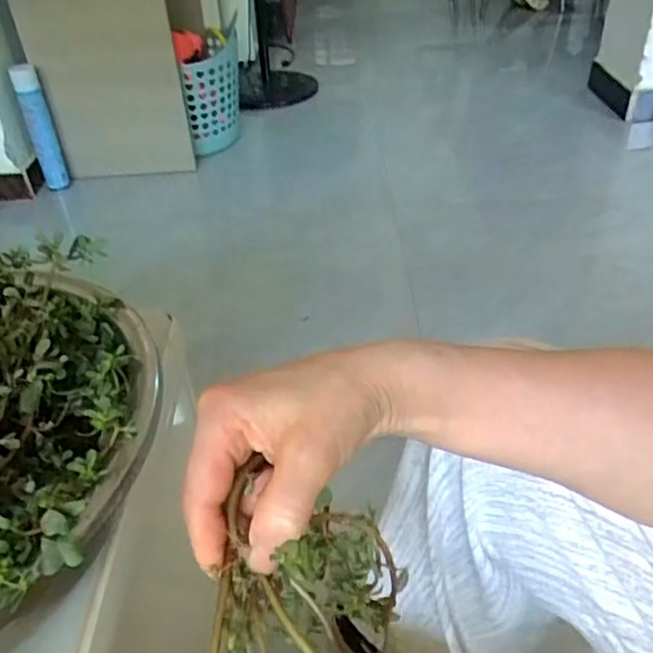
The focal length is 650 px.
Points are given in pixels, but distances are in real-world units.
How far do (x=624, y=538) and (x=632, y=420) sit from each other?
0.085 m

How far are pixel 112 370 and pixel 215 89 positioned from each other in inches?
65.13

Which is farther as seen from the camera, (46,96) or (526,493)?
(46,96)

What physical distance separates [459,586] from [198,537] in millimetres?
299

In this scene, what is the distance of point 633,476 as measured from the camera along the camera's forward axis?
0.334 meters

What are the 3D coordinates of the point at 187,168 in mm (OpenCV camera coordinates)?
(-417, -473, 1948)

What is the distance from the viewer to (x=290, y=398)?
0.963 ft

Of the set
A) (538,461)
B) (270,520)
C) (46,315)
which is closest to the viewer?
(270,520)

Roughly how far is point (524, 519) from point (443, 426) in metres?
0.121

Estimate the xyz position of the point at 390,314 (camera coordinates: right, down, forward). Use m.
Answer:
(0.145, -0.026, 1.478)

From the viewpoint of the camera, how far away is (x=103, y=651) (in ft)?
1.714

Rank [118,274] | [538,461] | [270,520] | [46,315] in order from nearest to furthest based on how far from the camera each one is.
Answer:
[270,520]
[538,461]
[46,315]
[118,274]

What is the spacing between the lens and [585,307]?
4.858 ft

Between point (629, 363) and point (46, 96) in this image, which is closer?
point (629, 363)

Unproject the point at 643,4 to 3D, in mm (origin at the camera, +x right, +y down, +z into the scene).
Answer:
(947, -960, 1973)

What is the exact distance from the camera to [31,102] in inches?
66.06

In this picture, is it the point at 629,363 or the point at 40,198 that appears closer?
the point at 629,363

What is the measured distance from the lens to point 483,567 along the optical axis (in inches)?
17.83

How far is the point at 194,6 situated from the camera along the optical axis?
207.8 cm

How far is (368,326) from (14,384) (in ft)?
3.752

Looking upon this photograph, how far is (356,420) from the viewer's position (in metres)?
0.293

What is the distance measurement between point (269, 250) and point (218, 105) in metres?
0.548

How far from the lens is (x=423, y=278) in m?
1.494
